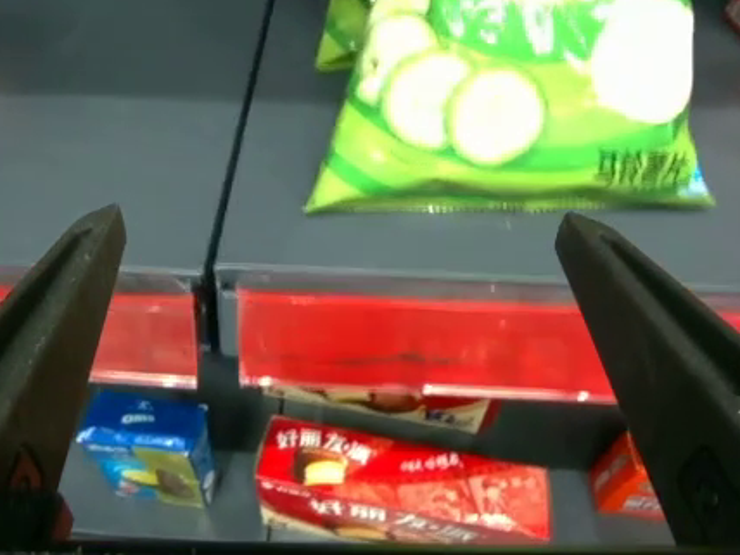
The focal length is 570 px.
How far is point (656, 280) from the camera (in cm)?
9.6
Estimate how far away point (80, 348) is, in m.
0.095
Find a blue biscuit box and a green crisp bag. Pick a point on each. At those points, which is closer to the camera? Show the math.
Blue biscuit box: at (144, 433), depth ≈ 45.4 cm
Green crisp bag: at (517, 104), depth ≈ 20.4 cm
Comparison: 20.4 < 45.4
Answer: green crisp bag
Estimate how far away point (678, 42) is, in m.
0.200
